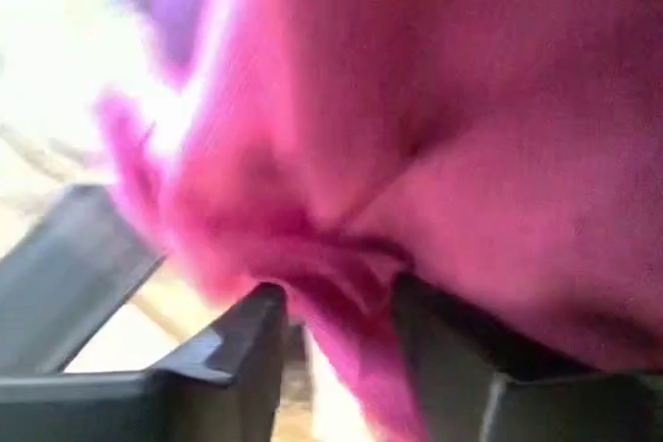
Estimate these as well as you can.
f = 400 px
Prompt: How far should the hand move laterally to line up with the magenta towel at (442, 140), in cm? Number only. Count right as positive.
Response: 1.9

